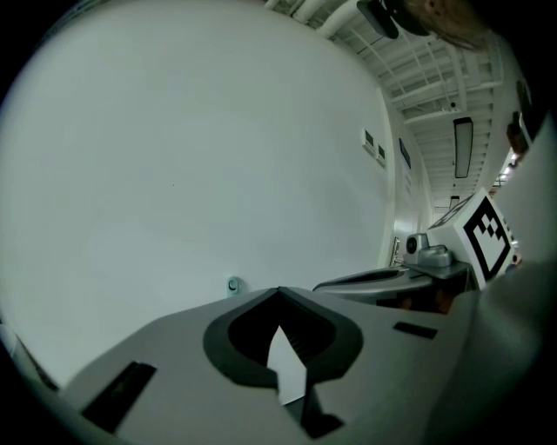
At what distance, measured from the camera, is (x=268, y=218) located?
259mm

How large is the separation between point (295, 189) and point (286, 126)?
151mm

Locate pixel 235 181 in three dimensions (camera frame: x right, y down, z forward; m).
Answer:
(-0.079, -0.074, 0.225)

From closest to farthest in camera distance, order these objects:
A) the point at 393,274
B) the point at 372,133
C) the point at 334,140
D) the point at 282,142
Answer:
the point at 393,274 → the point at 282,142 → the point at 334,140 → the point at 372,133

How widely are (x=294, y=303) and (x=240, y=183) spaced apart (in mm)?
212

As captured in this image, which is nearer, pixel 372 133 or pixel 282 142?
pixel 282 142

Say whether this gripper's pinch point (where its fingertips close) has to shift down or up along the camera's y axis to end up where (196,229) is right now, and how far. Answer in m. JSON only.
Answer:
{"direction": "up", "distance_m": 0.040}

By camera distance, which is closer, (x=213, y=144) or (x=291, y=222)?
(x=213, y=144)

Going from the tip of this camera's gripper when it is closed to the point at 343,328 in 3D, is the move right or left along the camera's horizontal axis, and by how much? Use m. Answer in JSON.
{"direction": "right", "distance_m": 0.019}

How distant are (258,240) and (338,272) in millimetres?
288

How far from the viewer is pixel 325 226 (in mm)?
332

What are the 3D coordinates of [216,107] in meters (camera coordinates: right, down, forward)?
(-0.123, -0.225, 0.193)

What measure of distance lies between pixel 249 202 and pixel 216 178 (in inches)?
2.85

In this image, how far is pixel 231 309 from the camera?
0.07 m

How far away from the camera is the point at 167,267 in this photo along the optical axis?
178 millimetres

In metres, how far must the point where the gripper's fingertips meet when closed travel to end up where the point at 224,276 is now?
0.17

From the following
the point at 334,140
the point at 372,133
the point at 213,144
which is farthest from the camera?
the point at 372,133

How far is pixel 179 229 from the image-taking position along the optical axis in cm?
18.7

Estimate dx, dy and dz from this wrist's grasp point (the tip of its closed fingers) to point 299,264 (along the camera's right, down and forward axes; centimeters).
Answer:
(4.1, 4.8, 19.2)

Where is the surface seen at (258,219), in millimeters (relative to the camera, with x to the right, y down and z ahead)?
(-41, -5, 249)

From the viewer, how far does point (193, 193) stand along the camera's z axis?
19.4 centimetres

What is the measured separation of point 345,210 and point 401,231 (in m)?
0.68

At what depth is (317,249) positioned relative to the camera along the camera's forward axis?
0.33 metres

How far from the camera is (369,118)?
45.2 cm

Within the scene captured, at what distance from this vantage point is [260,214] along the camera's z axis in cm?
25.1

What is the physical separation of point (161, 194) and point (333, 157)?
410 mm

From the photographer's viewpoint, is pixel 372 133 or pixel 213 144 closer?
pixel 213 144
